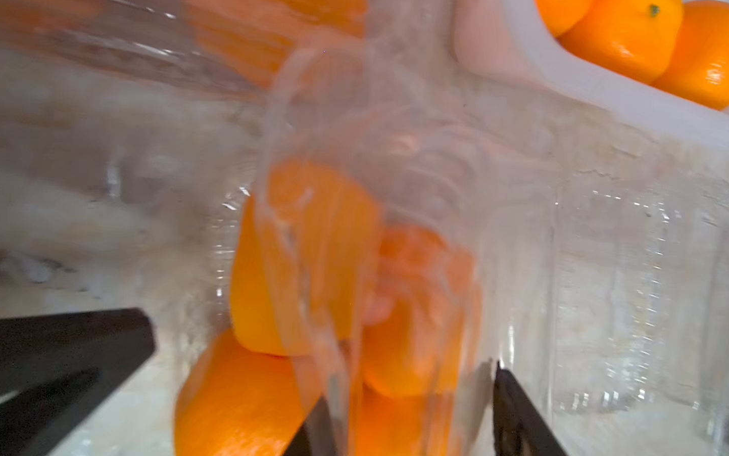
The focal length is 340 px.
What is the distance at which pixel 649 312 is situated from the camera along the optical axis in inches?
10.99

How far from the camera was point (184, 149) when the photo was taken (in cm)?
17.9

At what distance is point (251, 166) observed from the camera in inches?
7.34

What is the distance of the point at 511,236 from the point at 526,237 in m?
0.013

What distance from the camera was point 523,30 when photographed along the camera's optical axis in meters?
0.107

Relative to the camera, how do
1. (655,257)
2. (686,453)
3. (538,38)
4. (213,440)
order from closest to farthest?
(538,38) < (213,440) < (655,257) < (686,453)

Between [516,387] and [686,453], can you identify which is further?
[686,453]

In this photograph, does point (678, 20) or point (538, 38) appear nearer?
point (538, 38)

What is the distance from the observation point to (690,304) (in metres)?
0.295

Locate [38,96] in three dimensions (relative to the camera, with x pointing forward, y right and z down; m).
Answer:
(0.163, -0.138, -0.053)

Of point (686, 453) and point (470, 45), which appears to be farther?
point (686, 453)

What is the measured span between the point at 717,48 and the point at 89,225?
35.7 centimetres

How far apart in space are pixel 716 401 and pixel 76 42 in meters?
0.578

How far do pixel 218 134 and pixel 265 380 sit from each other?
11.2 centimetres

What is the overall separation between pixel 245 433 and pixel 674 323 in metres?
0.370

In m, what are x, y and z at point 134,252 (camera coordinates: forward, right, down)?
(0.180, -0.107, 0.010)

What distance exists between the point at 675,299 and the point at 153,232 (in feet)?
1.355

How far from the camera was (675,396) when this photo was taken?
0.301m

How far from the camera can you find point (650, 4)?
0.172 metres

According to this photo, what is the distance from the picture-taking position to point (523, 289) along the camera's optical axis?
9.54 inches

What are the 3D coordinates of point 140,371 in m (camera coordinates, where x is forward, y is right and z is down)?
(0.187, -0.106, 0.063)

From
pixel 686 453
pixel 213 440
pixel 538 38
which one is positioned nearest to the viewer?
pixel 538 38

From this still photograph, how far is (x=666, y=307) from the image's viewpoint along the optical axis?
0.936ft
